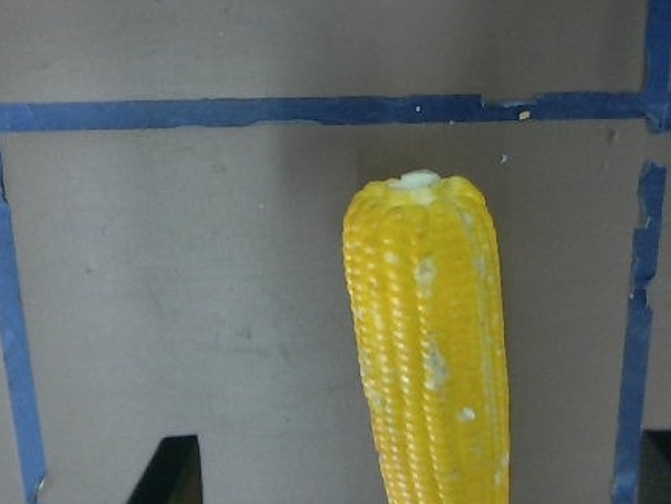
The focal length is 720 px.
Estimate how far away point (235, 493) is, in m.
0.296
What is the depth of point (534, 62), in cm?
25.1
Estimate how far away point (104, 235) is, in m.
0.265
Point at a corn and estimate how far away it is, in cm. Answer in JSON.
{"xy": [421, 248], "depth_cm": 22.1}
